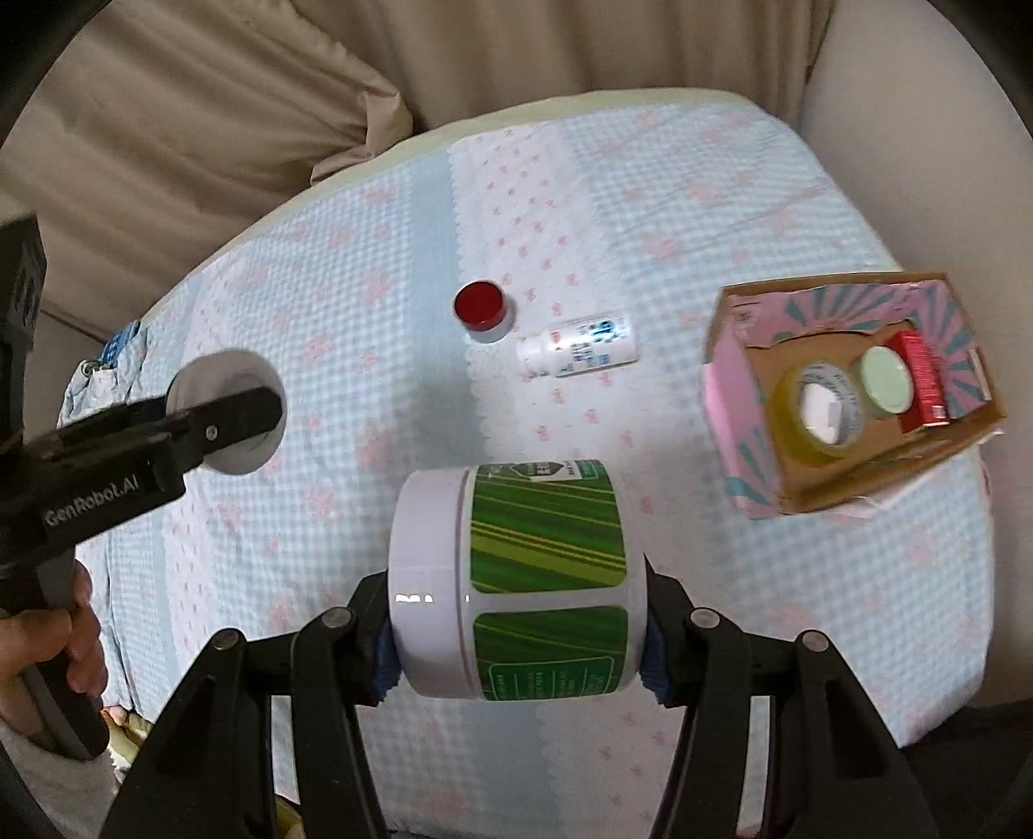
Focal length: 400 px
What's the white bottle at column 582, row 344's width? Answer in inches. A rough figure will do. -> 2 inches
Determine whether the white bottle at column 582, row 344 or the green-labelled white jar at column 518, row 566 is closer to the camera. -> the green-labelled white jar
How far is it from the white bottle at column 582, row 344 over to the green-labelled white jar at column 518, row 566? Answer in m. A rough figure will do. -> 0.28 meters
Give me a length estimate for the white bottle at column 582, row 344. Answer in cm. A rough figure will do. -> 10 centimeters
